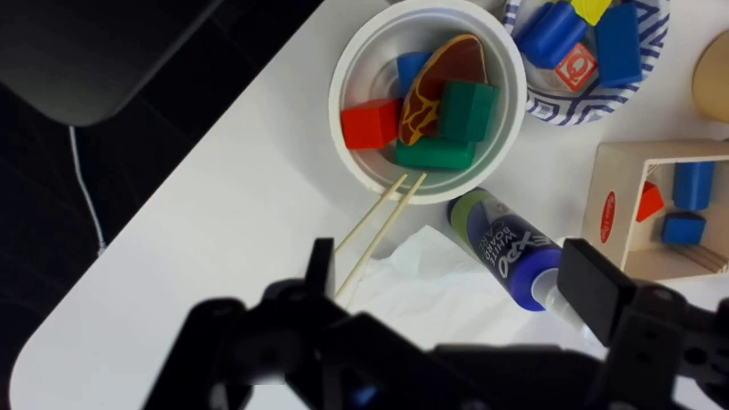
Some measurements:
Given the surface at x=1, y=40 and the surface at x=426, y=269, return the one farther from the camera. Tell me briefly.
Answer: The surface at x=426, y=269, I'd say.
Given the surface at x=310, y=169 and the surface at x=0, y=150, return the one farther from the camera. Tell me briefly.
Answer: The surface at x=0, y=150, I'd say.
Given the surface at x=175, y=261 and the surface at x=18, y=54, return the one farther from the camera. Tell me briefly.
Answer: The surface at x=175, y=261, I'd say.
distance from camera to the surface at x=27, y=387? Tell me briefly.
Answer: About 420 millimetres.
